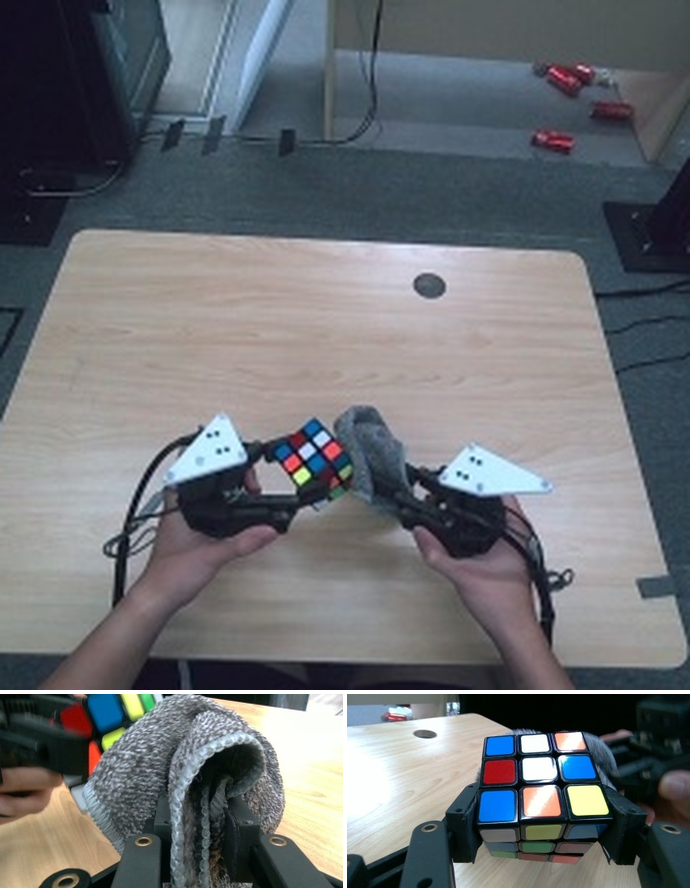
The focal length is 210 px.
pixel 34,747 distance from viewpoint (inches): 4.1
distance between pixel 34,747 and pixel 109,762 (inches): 1.7
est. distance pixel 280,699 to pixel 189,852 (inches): 73.8
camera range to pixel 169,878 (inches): 2.9
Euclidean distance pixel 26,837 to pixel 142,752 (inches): 10.4
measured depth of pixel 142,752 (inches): 3.5
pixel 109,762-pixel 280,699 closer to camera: pixel 109,762
